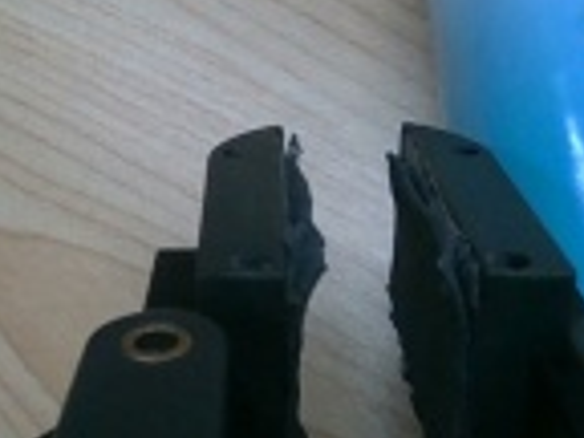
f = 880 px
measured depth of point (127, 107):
15.1 centimetres
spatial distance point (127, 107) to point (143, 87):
0.5 centimetres
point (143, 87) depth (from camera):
15.2 centimetres
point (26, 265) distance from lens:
14.4 centimetres
